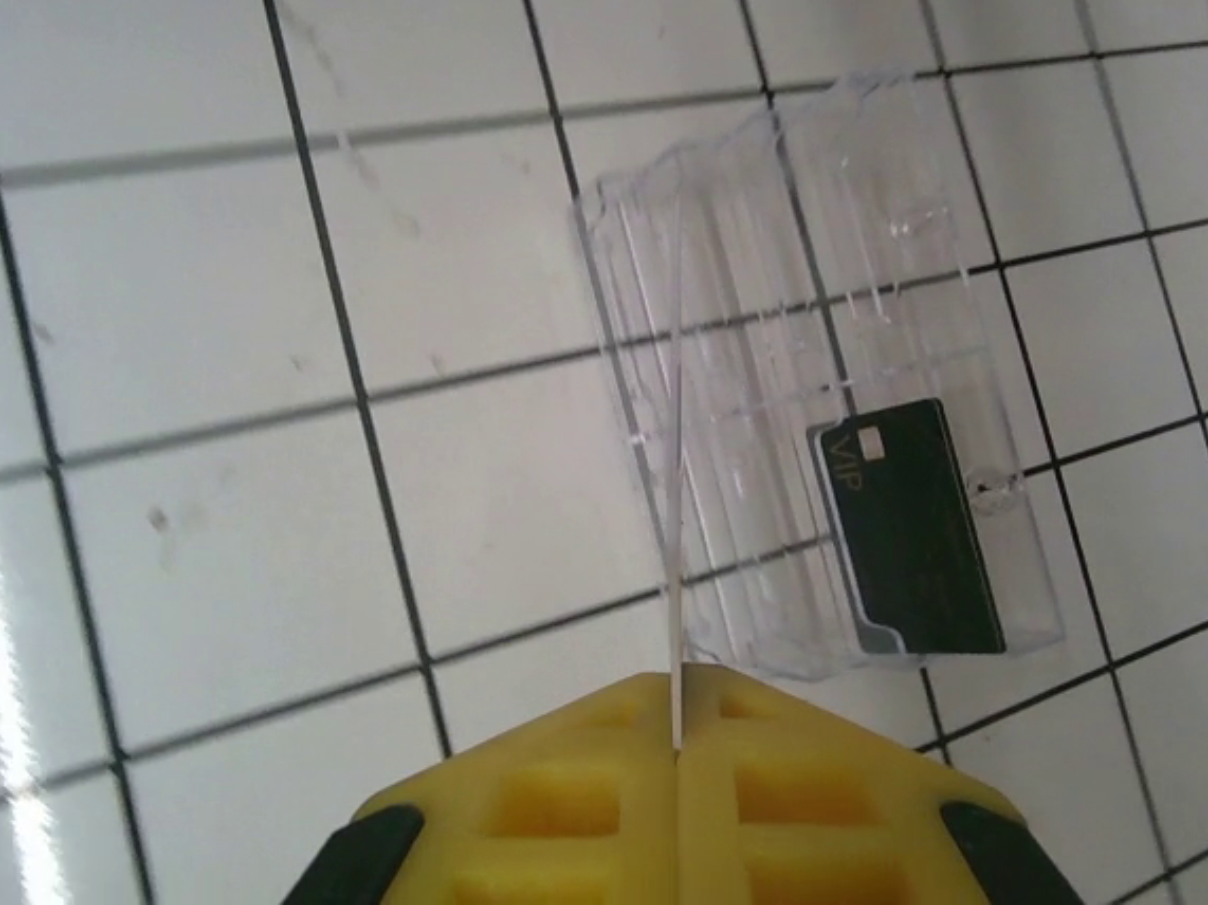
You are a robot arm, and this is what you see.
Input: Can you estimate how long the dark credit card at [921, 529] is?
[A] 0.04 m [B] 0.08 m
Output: B
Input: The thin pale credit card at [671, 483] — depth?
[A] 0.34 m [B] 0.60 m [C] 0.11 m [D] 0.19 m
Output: A
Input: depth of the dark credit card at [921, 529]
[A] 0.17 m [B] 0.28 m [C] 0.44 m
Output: B
